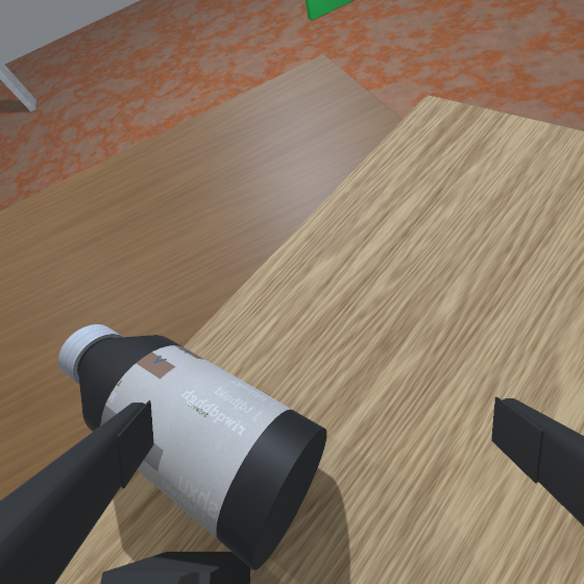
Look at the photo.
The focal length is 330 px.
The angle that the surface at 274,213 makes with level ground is 0°.
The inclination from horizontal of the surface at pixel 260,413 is 45°.
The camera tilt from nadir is 32°.
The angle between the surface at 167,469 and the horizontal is 34°.
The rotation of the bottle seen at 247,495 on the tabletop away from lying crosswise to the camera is 30°.
